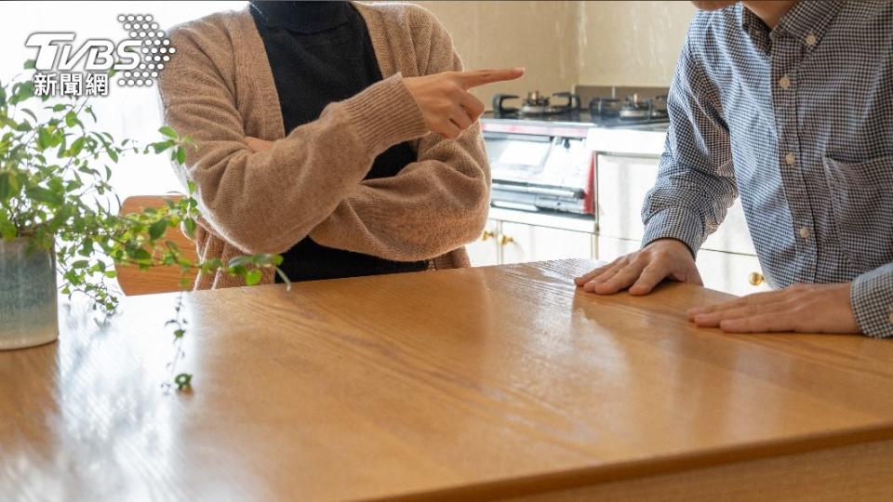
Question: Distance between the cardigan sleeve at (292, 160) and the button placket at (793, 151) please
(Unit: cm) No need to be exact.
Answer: 70cm.

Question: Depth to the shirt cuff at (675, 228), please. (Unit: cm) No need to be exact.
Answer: 239cm.

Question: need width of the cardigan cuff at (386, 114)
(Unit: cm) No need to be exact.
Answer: 12cm.

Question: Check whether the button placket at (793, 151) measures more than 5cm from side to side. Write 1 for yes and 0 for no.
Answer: 0

